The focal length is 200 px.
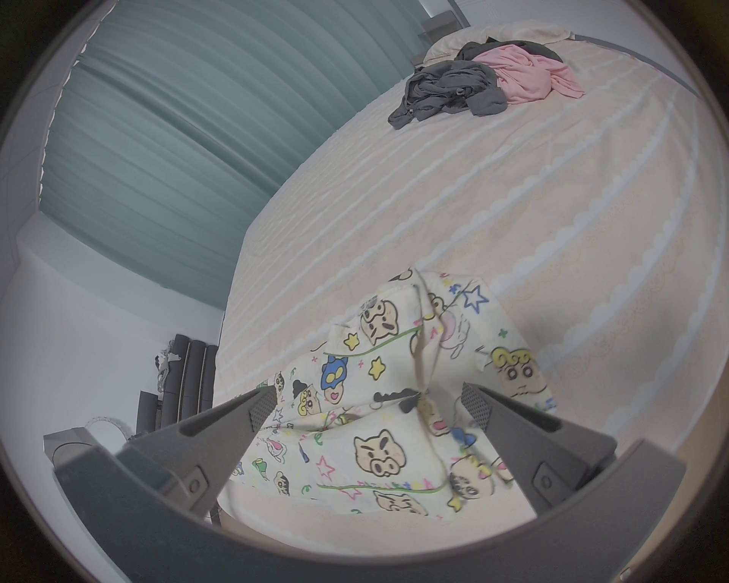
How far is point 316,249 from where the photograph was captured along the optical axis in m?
0.405

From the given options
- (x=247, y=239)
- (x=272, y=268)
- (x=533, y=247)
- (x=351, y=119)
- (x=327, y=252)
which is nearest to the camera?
(x=533, y=247)

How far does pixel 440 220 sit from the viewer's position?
0.771 feet

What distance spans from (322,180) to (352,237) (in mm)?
391

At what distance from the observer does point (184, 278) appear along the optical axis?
1577 millimetres

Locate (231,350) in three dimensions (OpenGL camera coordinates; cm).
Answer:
(-40.7, -17.7, -52.3)

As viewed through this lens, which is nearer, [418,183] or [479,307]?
[479,307]

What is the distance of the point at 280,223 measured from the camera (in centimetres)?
69.2

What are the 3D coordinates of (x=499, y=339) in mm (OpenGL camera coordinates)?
(114, -40, -143)

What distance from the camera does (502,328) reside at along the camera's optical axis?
0.477 ft

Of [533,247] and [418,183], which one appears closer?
[533,247]

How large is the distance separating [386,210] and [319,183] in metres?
0.414

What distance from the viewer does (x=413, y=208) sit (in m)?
0.274

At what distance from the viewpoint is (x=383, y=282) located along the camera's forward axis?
255 mm

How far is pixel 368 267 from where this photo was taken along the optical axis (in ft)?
0.934

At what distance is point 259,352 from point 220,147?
1.461m

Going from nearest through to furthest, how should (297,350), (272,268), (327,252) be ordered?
(297,350) < (327,252) < (272,268)

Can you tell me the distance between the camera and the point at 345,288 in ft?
0.975

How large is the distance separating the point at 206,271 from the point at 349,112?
1.886 meters

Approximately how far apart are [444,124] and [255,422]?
525mm

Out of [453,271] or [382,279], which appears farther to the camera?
[382,279]

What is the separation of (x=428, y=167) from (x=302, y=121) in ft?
4.175

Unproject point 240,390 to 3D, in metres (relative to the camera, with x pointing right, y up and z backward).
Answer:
(-0.300, -0.238, -0.398)
